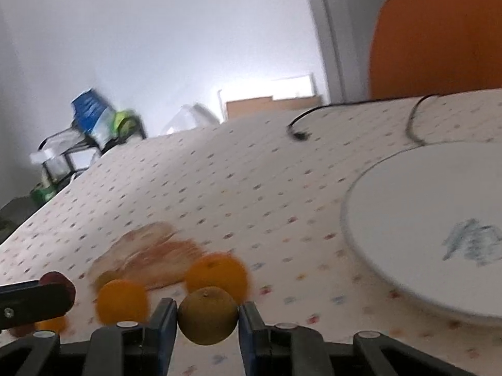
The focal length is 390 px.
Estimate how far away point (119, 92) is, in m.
1.995
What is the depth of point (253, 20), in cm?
158.8
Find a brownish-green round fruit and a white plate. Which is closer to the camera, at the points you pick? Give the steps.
Brownish-green round fruit: at (207, 315), depth ≈ 12.6 cm
White plate: at (478, 226), depth ≈ 24.0 cm
Compare the depths: 12.6 < 24.0
Closer to the camera: brownish-green round fruit
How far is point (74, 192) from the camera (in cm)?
55.2
